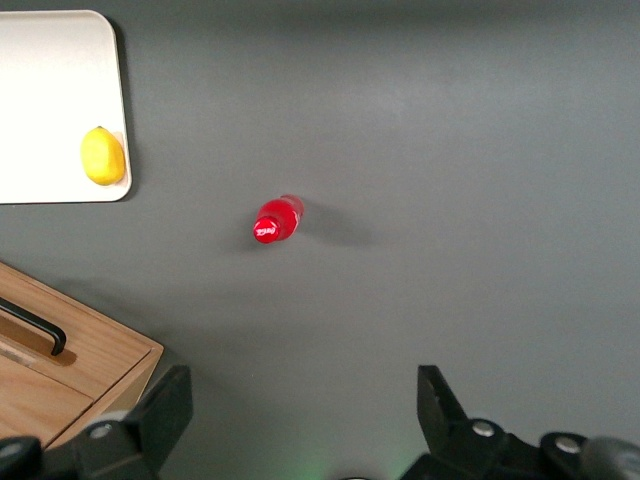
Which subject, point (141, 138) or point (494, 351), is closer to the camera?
point (141, 138)

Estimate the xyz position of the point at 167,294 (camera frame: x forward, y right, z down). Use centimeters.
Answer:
(62.7, -25.7, 8.8)

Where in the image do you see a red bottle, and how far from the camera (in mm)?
(275,223), 417 mm

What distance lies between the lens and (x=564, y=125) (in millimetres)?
571

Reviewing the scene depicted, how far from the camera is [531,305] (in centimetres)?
62.4

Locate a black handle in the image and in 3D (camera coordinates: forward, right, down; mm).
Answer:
(40, 322), at (500, -372, 108)

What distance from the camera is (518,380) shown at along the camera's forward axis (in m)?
0.649

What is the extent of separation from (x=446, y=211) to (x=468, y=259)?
0.282 ft

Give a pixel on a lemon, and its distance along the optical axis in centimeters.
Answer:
[103,156], 54.3 centimeters

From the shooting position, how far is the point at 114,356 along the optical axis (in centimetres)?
55.9

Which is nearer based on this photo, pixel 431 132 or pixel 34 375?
pixel 34 375

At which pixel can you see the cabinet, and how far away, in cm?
(95,354), 54.3 cm

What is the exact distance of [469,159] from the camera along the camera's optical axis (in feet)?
1.908

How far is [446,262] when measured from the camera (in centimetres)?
61.2

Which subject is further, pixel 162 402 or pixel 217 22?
pixel 217 22

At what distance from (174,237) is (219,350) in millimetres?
202

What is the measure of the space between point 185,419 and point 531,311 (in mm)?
626

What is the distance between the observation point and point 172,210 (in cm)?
60.1

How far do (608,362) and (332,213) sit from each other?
1.733ft

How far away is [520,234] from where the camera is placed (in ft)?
1.975

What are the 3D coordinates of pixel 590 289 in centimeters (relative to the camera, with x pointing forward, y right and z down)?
(61.8, 43.0, 8.0)
